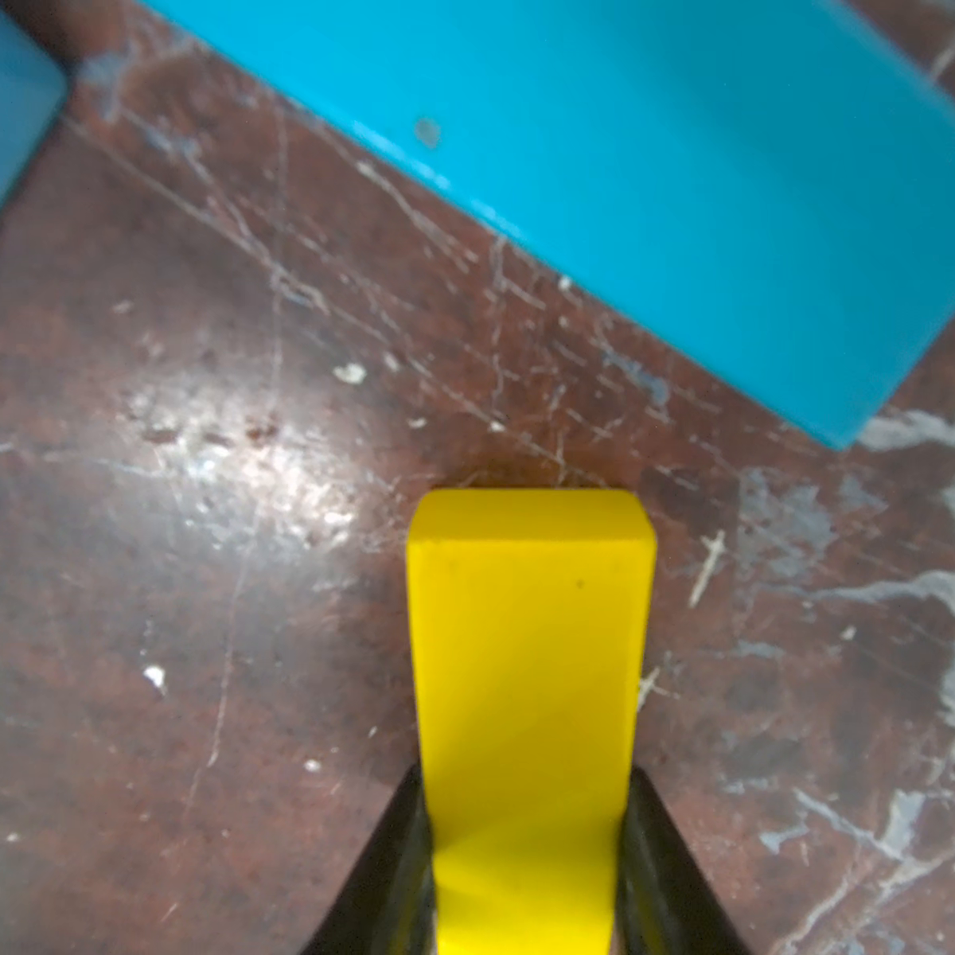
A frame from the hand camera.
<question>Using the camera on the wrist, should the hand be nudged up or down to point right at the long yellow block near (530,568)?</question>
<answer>up</answer>
